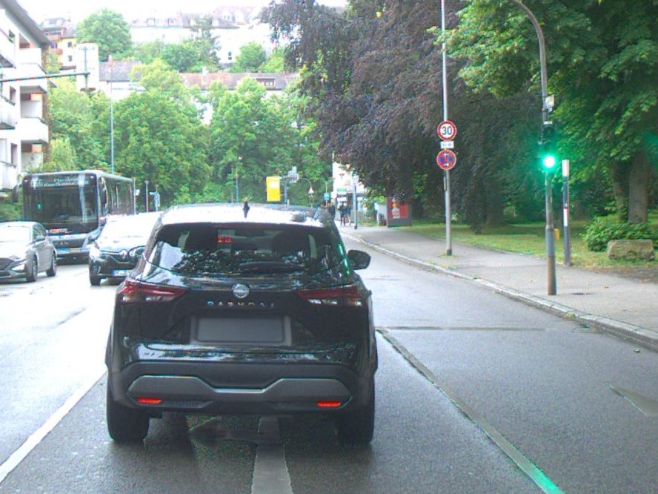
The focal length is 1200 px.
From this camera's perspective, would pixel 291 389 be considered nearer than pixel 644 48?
Yes

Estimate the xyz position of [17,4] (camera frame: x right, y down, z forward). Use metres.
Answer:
(-15.63, -11.59, 59.14)

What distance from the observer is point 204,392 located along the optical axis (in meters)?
7.40

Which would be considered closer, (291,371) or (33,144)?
(291,371)

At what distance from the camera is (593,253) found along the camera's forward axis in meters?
32.3

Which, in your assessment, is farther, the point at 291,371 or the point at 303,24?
the point at 303,24

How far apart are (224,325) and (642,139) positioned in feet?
88.2

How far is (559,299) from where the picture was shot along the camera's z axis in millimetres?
21300

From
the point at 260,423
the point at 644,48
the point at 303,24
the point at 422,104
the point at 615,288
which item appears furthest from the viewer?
the point at 303,24

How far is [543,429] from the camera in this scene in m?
9.01

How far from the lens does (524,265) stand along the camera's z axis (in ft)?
102

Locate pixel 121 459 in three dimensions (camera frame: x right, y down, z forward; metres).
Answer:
(-1.30, 1.26, 7.45)

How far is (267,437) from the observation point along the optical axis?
8.21m

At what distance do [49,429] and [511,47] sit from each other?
79.1 feet

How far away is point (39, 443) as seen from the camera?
8.05 m

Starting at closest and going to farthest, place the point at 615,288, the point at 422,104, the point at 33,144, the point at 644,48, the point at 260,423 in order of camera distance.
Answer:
1. the point at 260,423
2. the point at 615,288
3. the point at 644,48
4. the point at 422,104
5. the point at 33,144

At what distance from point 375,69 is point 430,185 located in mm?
19183

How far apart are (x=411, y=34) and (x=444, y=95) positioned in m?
6.75

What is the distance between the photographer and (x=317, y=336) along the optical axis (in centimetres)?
746

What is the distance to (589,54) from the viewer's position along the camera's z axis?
32368mm

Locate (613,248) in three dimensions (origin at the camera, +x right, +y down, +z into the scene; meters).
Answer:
(6.90, 0.04, 29.34)

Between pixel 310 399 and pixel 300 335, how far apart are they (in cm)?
38

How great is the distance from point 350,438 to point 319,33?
180ft
